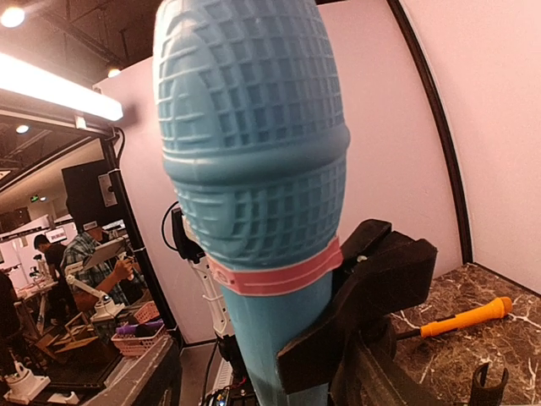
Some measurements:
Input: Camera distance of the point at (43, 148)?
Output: roughly 3.518 m
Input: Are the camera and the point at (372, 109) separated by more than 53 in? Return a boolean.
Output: false
